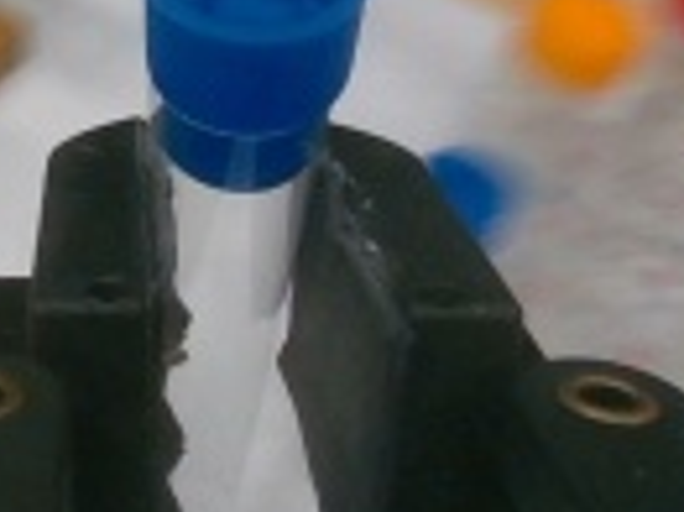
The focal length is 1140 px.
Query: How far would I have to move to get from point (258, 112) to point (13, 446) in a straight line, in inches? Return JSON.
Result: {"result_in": 1.0}
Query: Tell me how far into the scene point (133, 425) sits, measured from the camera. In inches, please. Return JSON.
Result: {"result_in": 2.9}
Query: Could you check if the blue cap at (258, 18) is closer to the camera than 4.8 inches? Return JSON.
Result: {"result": true}
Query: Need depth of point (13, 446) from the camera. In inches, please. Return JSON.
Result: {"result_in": 2.5}
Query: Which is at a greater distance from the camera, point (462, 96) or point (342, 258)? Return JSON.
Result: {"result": "point (462, 96)"}
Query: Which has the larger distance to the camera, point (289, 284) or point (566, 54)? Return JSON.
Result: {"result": "point (566, 54)"}
